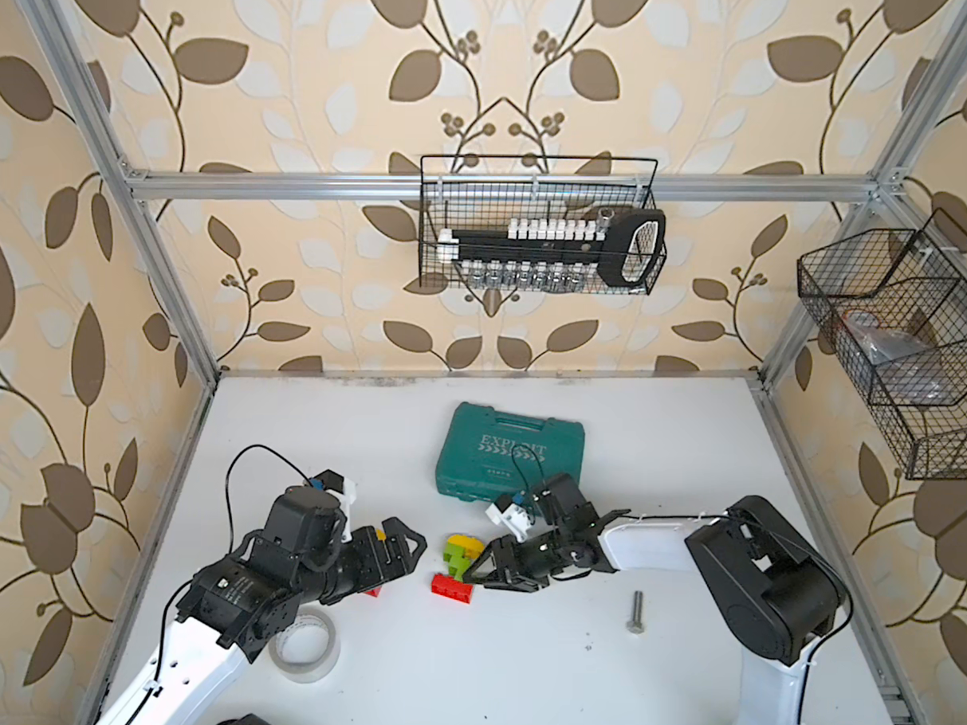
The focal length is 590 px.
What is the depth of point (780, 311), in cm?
114.1
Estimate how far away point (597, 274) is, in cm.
88.6
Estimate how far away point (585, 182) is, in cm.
91.3
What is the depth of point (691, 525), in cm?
59.7
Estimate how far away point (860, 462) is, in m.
1.01
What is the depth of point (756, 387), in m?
1.24
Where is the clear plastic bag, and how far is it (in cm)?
(908, 366), 71.0 cm
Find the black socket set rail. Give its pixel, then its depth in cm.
(625, 246), 85.0 cm
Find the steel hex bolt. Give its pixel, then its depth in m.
(635, 625), 0.881 m
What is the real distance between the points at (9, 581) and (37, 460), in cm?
15.4
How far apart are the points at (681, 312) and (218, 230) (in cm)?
86.1
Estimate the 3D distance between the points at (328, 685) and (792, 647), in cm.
61.4
